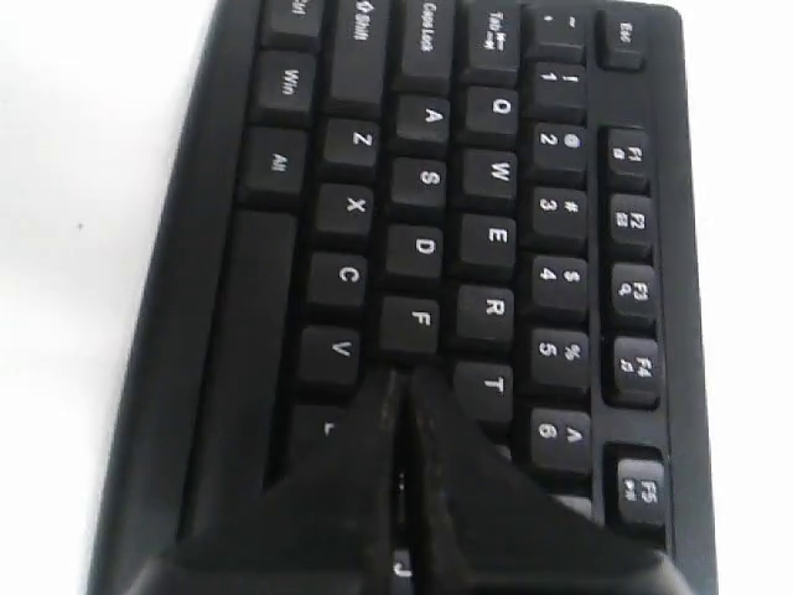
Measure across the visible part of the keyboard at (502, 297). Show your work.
Real span ~ 14.4 cm
Edges: (145, 297), (698, 297)
Span in pixels = 698 - 145 = 553 px
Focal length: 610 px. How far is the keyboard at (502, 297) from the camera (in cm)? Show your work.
Depth = focal length * real span / span in pixels = 610 * 14.4 / 553 = 15.9 cm
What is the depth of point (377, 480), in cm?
7.5
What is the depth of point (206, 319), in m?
0.153
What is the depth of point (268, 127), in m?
0.168
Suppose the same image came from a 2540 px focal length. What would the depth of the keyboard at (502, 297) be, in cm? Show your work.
Depth = focal length * real span / span in pixels = 2540 * 14.4 / 553 = 66.1 cm
